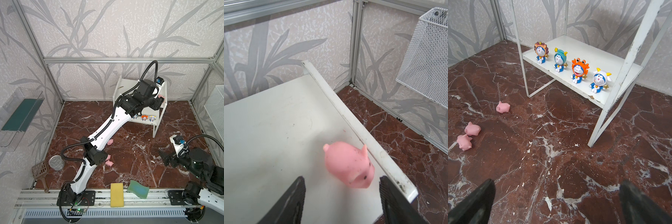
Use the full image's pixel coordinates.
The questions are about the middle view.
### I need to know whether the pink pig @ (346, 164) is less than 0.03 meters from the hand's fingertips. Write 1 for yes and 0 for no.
1

